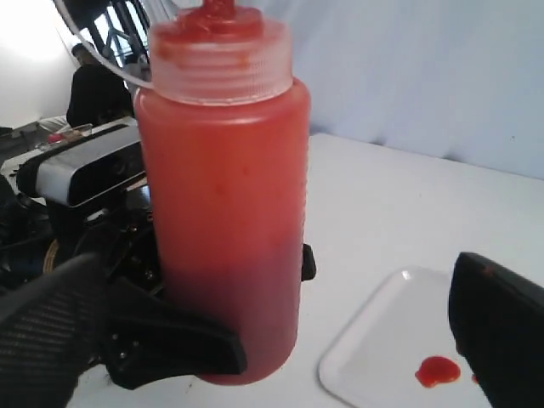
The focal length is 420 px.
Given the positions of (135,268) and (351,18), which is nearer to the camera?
(135,268)

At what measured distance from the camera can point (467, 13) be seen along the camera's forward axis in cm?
59.6

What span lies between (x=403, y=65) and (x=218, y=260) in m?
0.670

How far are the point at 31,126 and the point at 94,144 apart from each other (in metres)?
2.698

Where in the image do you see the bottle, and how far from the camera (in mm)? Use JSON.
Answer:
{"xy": [225, 212], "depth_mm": 155}

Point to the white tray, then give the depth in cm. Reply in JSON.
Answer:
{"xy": [378, 348], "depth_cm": 43.8}

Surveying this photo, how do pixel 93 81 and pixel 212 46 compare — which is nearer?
pixel 212 46

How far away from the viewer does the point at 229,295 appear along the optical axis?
0.573 ft

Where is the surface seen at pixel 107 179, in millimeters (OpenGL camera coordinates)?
(-93, 4, -239)

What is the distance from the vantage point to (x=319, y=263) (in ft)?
1.967

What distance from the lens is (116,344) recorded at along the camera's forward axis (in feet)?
0.622

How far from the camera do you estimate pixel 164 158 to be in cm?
15.0

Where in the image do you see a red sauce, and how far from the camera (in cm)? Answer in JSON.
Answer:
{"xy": [438, 371], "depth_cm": 39.6}

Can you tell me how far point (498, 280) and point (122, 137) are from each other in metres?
0.224

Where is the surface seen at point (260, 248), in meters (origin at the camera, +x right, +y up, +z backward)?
(-0.005, -0.025, -0.167)

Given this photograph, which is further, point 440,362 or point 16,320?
point 440,362

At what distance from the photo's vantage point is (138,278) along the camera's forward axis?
232 mm

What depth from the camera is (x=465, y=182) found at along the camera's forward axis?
702 mm

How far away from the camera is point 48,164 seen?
0.221m
